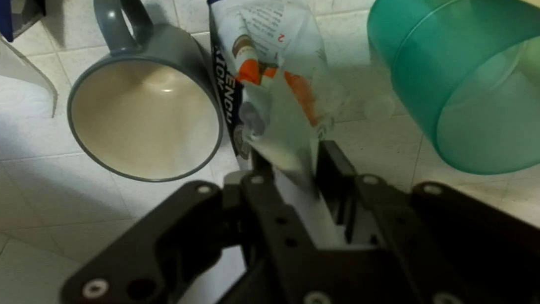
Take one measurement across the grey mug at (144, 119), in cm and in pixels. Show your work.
Actual size ≈ 12.1 cm
Opposite edges: (130, 178), (168, 24)
Size in pixels = √((168 − 130)² + (178 − 24)²) = 159 px
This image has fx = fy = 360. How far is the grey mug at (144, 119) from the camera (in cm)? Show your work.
Depth = focal length × actual size / size in pixels = 360 × 12.1 / 159 = 27.4 cm
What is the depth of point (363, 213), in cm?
11.5
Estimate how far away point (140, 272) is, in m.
0.085
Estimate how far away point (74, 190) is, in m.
0.408
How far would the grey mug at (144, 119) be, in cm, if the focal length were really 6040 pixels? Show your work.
Depth = focal length × actual size / size in pixels = 6040 × 12.1 / 159 = 459.6 cm
